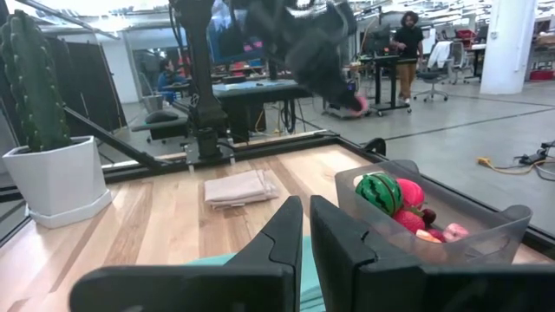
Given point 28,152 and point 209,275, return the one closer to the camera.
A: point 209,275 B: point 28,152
A
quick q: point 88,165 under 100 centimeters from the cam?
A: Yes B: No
A
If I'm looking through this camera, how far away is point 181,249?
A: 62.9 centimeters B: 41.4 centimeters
B
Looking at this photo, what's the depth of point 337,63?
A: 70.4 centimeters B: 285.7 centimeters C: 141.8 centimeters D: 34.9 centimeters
D
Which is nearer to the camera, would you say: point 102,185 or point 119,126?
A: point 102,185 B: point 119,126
A
